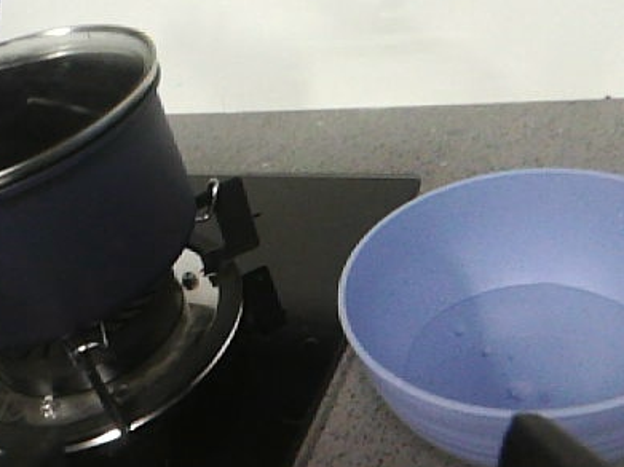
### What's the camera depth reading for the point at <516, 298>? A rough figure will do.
About 0.36 m.

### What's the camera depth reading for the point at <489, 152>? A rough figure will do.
About 0.52 m.

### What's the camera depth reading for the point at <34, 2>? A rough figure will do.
About 0.67 m.

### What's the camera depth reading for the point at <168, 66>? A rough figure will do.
About 0.66 m.

